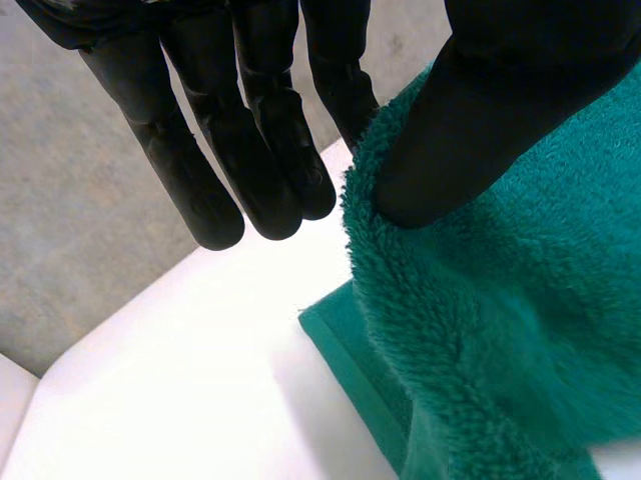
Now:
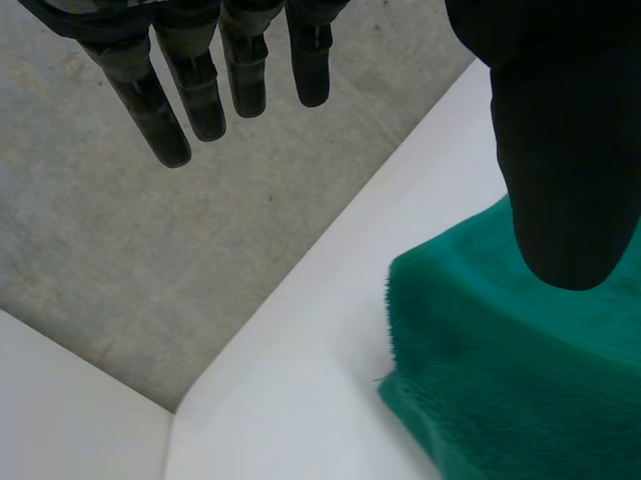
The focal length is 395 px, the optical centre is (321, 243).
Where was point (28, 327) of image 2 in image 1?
out of view
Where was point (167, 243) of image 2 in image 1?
[60, 204]
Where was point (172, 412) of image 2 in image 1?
[38, 376]
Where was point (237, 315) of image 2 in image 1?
[127, 288]
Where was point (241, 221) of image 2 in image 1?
[147, 195]
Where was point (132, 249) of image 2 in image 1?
[17, 203]
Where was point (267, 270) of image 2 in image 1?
[167, 248]
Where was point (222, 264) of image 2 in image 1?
[119, 235]
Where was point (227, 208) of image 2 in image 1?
[134, 180]
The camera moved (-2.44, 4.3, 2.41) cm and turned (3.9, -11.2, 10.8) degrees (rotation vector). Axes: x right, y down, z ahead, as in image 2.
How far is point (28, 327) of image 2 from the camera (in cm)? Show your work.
In image 1: out of view, so can't triangulate
Estimated depth ≈ 54.6 cm
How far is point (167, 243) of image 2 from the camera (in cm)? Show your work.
In image 1: (60, 204)
Lens distortion: small
With the camera's turn undone = (60, 204) rotated by (-3.9, 11.2, -10.8) degrees = (159, 271)
Disparity in y = 271 − 243 = 28 px
Pixels from centre = 271 − 243 = 28 px
Depth = (focal length × move down − pixels from centre × move ahead) / disparity = (395 × 4.3 − 28 × 2.41) / 28 = (1698.5 − 67.48) / 28 = 1631.02 / 28 = 58.3 cm
